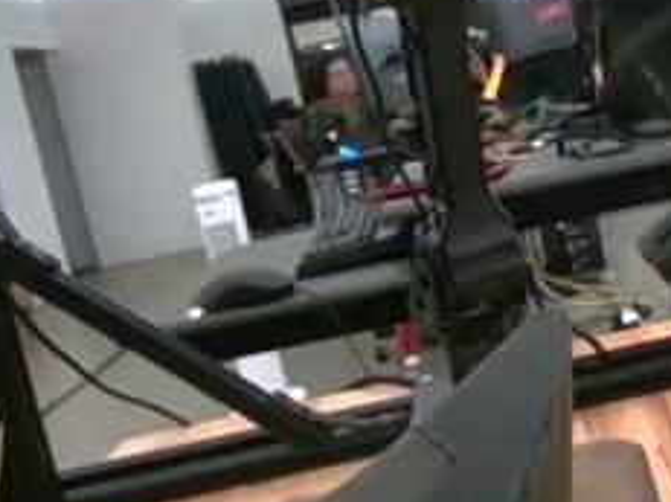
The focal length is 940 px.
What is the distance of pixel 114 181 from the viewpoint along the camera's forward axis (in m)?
5.496

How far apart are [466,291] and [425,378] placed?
0.518 ft

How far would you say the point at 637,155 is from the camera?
1099 mm

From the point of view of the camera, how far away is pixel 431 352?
32.64 inches

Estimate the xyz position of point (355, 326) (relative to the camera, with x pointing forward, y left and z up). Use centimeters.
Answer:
(108.8, -2.8, -8.3)

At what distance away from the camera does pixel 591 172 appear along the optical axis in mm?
1070

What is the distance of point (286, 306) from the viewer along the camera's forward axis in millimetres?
1106

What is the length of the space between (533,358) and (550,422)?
14mm

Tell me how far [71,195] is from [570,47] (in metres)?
4.745

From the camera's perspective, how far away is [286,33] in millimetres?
5096

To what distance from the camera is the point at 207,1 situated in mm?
5271

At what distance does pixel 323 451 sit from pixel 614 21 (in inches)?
18.08

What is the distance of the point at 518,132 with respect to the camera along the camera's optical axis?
4.834ft

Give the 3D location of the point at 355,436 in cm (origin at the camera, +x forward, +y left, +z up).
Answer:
(77.5, -2.1, -14.6)

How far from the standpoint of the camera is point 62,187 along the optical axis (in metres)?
5.489

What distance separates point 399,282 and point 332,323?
9.5 centimetres

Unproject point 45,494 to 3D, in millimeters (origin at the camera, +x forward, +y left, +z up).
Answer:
(808, 212, -185)
